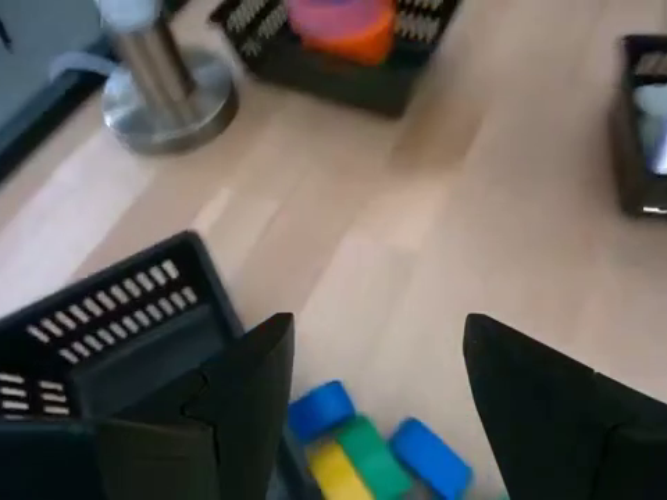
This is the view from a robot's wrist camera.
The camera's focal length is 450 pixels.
what's the forward distance to the black basket located at (374, 88) from the fingertips along the gripper's axis
No need to be exact.
=> Roughly 9 inches.
Vertical misalignment, gripper frame, to the black basket located at (374, 88): how much and which way? No need to be exact.
=> 2 inches up.
